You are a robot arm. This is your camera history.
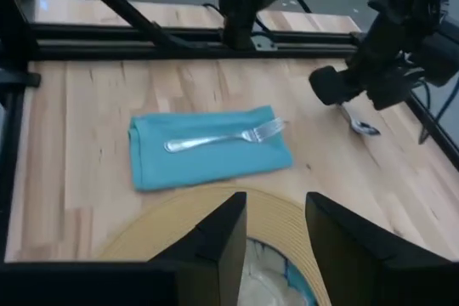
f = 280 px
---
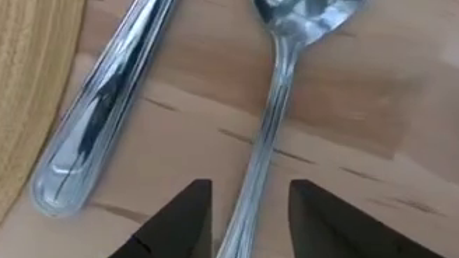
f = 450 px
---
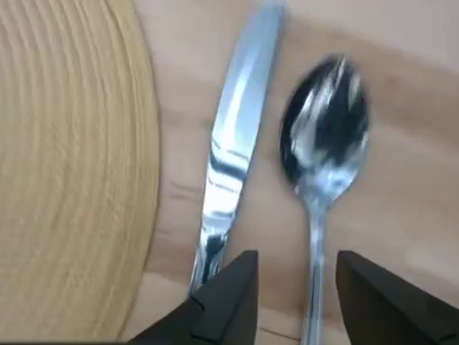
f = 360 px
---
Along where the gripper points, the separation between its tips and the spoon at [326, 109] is 6.0 cm.
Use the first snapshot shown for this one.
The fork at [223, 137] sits 33.5 cm from the gripper's fingertips.
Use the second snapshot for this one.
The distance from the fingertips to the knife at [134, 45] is 6.1 cm.
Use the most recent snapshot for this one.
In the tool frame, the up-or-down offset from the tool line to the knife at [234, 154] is 2.1 cm up.
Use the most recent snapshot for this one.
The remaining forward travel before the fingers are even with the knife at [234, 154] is 5.3 cm.
